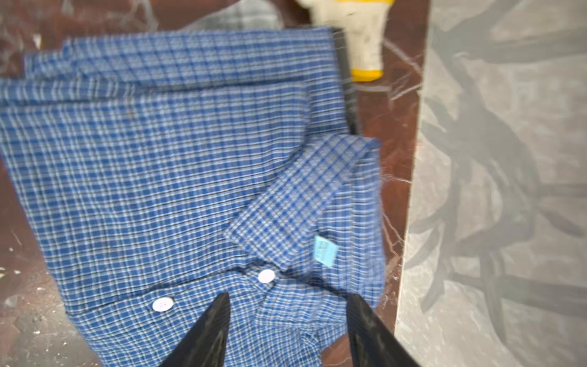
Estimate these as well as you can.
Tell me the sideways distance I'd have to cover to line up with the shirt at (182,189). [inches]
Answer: 3.0 inches to the left
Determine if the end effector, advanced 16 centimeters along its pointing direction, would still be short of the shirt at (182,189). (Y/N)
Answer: N
